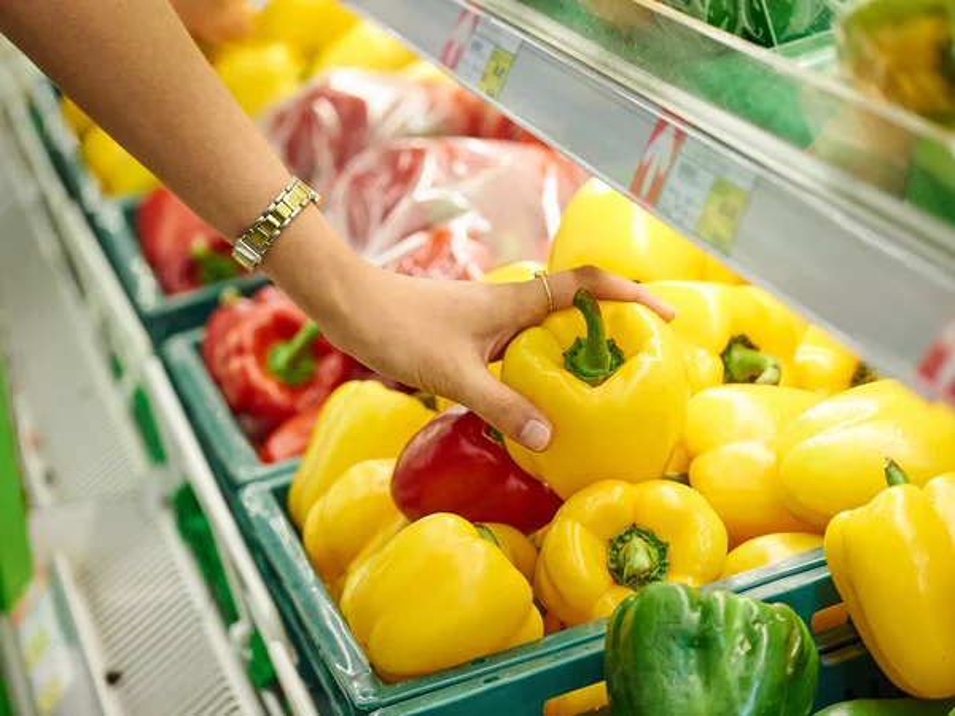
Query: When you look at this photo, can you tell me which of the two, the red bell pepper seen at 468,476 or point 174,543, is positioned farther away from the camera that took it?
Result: Point 174,543.
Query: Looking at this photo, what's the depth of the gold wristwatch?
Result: About 35.6 in.
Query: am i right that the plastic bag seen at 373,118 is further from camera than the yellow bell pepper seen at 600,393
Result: Yes.
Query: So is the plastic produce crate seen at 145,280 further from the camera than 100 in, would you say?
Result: No.
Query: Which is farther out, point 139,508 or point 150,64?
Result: Point 139,508.
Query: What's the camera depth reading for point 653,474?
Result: About 37.9 in.
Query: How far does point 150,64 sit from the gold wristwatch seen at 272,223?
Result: About 4.0 in.
